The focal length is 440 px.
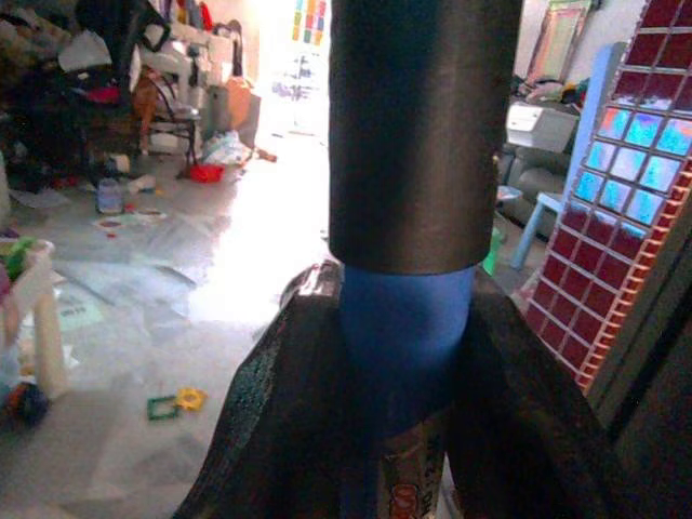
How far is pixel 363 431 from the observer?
76 mm

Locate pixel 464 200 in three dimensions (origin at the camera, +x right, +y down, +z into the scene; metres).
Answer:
(0.016, -0.007, 0.061)

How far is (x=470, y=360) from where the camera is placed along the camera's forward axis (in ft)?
0.23

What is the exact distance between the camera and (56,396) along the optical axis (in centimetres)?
107.4

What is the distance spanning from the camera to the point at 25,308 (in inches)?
33.80

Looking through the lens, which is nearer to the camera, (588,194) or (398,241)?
(398,241)

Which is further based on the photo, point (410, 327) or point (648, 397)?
point (648, 397)

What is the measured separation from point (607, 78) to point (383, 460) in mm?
994

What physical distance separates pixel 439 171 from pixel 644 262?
2.184 ft

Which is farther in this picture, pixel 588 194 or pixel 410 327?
pixel 588 194

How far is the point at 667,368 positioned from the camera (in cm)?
66.7

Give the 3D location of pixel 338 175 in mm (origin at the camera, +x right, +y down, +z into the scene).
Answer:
(-1, -12, 64)

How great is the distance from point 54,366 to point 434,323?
123.9cm

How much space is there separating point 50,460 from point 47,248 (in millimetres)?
450

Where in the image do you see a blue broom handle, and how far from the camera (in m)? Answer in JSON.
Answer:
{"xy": [402, 335], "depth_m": 0.065}

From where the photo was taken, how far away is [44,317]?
997 millimetres

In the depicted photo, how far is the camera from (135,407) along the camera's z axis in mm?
1094

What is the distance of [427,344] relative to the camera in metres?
0.07
